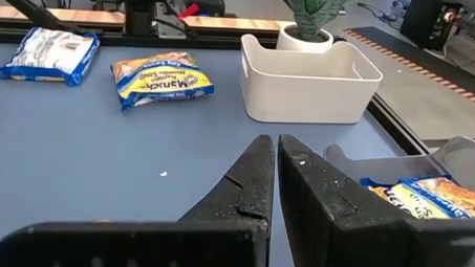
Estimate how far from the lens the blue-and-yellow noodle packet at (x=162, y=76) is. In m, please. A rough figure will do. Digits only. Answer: 0.49
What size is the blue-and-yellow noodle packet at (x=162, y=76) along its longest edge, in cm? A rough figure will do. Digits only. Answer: 12
